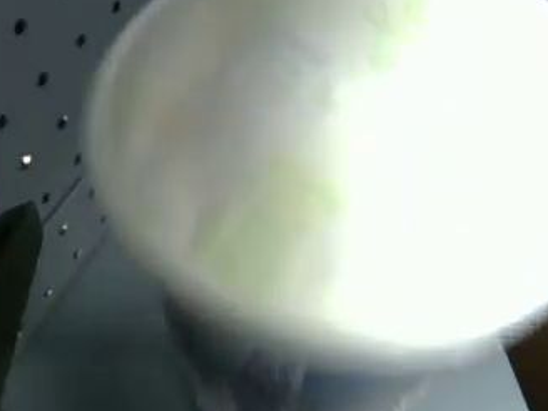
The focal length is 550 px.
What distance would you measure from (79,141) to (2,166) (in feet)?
0.16

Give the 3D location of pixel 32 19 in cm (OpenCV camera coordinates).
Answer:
(-9.4, -7.3, 21.3)

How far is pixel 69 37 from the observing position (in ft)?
0.78

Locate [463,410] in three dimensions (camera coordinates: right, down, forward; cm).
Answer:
(8.6, 9.4, 25.5)

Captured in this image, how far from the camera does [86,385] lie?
256 mm

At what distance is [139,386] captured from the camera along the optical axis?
10.11 inches

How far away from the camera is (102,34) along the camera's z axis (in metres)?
0.26

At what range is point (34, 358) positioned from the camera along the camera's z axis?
0.860 feet

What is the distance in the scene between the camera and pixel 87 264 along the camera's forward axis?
29.4 cm

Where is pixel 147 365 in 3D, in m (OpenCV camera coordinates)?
(-0.062, 0.079, 0.263)

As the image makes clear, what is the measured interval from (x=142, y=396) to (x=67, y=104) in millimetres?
142

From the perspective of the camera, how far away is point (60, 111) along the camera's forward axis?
0.805ft

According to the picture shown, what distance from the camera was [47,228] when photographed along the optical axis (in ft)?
0.84

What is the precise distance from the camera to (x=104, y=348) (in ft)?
0.88

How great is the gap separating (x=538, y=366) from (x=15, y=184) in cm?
20.7
